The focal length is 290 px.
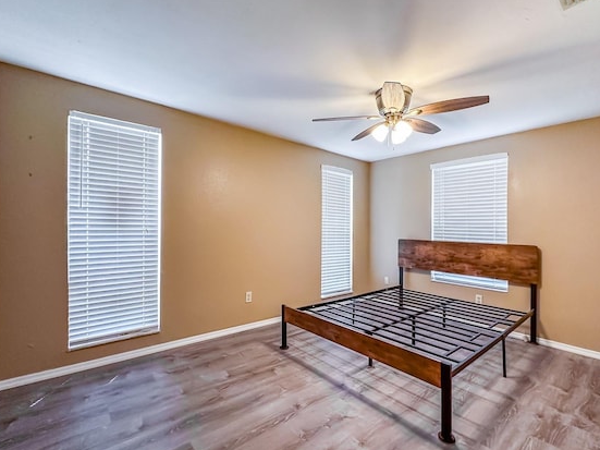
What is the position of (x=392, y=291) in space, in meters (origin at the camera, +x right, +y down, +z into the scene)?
(1.29, 0.93, 3.96)

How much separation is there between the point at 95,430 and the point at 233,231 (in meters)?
2.09

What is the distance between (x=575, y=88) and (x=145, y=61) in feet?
10.8

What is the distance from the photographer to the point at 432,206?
410 cm

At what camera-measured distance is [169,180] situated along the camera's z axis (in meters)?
3.02

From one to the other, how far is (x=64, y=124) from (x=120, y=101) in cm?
48

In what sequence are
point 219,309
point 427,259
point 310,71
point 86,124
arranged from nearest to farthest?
point 310,71
point 86,124
point 219,309
point 427,259

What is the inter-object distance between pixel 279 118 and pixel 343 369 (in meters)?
2.56

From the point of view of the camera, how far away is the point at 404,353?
188 centimetres

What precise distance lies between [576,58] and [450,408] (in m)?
2.38

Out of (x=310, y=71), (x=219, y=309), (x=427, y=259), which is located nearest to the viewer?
(x=310, y=71)

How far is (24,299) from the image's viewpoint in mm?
2331

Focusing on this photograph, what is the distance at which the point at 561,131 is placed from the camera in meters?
3.00

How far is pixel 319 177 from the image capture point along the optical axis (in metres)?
4.33

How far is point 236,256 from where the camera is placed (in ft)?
11.4

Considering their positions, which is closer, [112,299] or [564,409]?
[564,409]

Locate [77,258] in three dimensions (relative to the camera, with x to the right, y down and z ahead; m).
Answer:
(-1.85, 0.29, 2.55)

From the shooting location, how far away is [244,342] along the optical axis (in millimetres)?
3122

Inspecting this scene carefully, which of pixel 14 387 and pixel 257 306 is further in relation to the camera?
pixel 257 306

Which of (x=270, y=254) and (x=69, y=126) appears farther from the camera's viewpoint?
(x=270, y=254)

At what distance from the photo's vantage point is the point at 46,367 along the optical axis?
2.40 metres

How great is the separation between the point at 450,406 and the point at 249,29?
8.26 feet

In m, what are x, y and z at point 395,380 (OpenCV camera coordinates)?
(0.79, 1.28, 2.30)
